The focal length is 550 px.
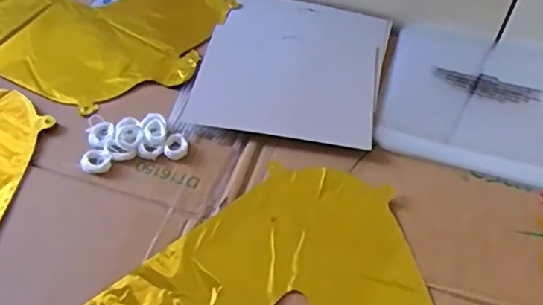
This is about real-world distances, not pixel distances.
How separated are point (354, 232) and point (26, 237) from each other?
291mm

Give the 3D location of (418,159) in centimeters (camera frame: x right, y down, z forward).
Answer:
(14.9, 0.7, 55.8)

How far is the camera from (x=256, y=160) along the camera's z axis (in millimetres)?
547

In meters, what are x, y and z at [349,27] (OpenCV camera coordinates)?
(0.095, -0.152, 0.669)

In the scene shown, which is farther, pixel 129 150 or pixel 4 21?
pixel 4 21

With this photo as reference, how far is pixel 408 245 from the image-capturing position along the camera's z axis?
0.493m

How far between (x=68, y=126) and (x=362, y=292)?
334mm

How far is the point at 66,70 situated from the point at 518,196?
494 mm

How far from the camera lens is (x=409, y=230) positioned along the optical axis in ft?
1.651

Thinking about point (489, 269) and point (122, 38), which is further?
point (122, 38)

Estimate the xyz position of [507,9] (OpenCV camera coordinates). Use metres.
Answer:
(0.277, -0.168, 0.646)

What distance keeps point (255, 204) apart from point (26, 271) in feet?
0.669

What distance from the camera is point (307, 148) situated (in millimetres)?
563

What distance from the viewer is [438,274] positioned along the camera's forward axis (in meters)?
0.478

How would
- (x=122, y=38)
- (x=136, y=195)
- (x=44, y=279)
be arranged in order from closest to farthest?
(x=44, y=279), (x=136, y=195), (x=122, y=38)

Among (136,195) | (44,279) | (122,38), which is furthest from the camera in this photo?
(122,38)

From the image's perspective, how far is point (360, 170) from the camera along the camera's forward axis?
541mm

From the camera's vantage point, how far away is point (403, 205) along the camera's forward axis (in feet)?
1.706

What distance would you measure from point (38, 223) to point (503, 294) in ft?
1.347

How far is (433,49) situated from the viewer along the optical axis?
662mm

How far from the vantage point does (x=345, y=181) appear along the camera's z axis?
0.528 m

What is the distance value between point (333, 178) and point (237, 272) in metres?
0.133
